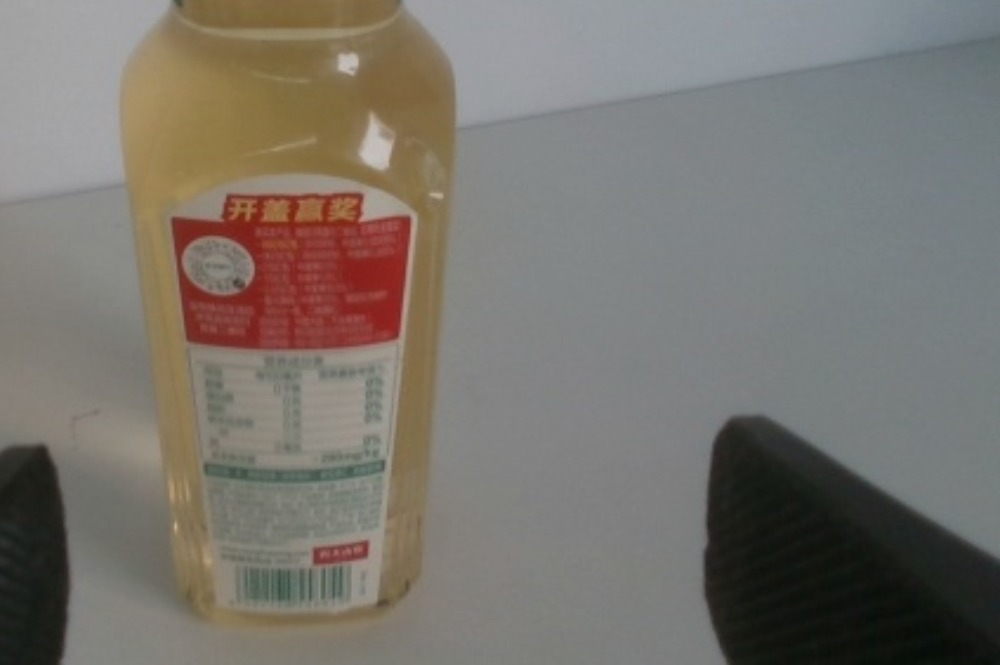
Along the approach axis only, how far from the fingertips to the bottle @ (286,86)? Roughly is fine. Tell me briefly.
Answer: Approx. 9 cm.
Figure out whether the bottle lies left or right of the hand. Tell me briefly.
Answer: Left!
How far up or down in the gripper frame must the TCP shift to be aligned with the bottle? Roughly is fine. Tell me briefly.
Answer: I'd say 3 cm up.
